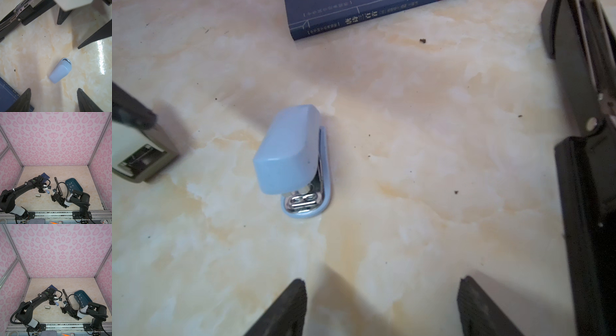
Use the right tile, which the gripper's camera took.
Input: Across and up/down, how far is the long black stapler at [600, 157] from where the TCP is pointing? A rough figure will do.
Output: 103 mm to the right, 44 mm up
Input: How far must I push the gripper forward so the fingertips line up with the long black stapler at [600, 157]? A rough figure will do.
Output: approx. 30 mm
